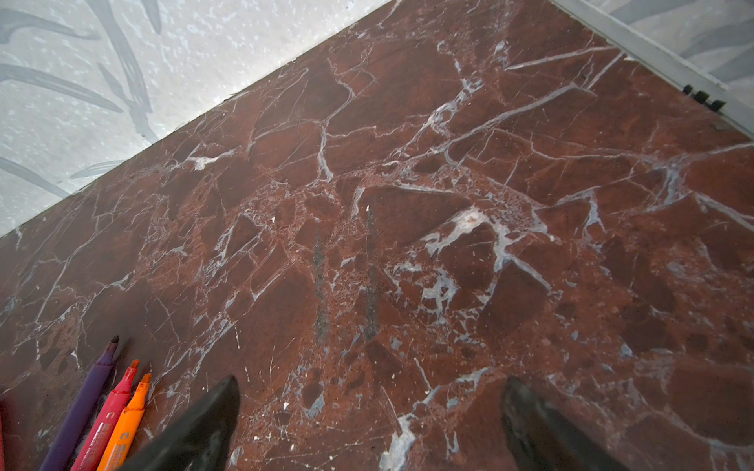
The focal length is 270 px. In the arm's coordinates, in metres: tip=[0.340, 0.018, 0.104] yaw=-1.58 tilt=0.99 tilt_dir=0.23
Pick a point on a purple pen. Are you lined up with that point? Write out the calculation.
Purple pen: at (64, 445)
Where the gripper would land if lowered vertically: (413, 386)
Offset right in the picture ≈ -0.316 m
Offset up in the picture ≈ -0.043 m
Picture right, in the arm's axes = (cos(yaw), sin(yaw)) = (cos(-1.58), sin(-1.58)) = (-0.009, -1.000)
Picture up, in the arm's axes = (-sin(yaw), cos(yaw)) = (1.000, -0.009)
Move = offset right * picture right + offset up * picture up = -0.316 * (-0.009, -1.000) + (-0.043) * (1.000, -0.009) = (-0.040, 0.316) m
Goal = tip + move = (0.340, 0.018) + (-0.040, 0.316) = (0.300, 0.334) m
Length of the move = sqrt((-0.040)^2 + 0.316^2) = 0.319 m
Lined up (within 0.02 m)? 0.319 >= 0.02, so no
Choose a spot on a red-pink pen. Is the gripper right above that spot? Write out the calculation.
Red-pink pen: at (90, 455)
Where the gripper would land if lowered vertically: (413, 386)
Offset right in the picture ≈ -0.276 m
Offset up in the picture ≈ -0.048 m
Picture right, in the arm's axes = (cos(yaw), sin(yaw)) = (cos(-1.58), sin(-1.58)) = (-0.009, -1.000)
Picture up, in the arm's axes = (-sin(yaw), cos(yaw)) = (1.000, -0.009)
Move = offset right * picture right + offset up * picture up = -0.276 * (-0.009, -1.000) + (-0.048) * (1.000, -0.009) = (-0.046, 0.276) m
Goal = tip + move = (0.340, 0.018) + (-0.046, 0.276) = (0.294, 0.294) m
Length of the move = sqrt((-0.046)^2 + 0.276^2) = 0.280 m
Lined up (within 0.02 m)? 0.280 >= 0.02, so no
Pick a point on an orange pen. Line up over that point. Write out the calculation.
Orange pen: at (132, 414)
Where the gripper would land if lowered vertically: (413, 386)
Offset right in the picture ≈ -0.242 m
Offset up in the picture ≈ -0.019 m
Picture right, in the arm's axes = (cos(yaw), sin(yaw)) = (cos(-1.58), sin(-1.58)) = (-0.009, -1.000)
Picture up, in the arm's axes = (-sin(yaw), cos(yaw)) = (1.000, -0.009)
Move = offset right * picture right + offset up * picture up = -0.242 * (-0.009, -1.000) + (-0.019) * (1.000, -0.009) = (-0.017, 0.242) m
Goal = tip + move = (0.340, 0.018) + (-0.017, 0.242) = (0.323, 0.260) m
Length of the move = sqrt((-0.017)^2 + 0.242^2) = 0.243 m
Already lined up (within 0.02 m)? 0.243 >= 0.02, so no
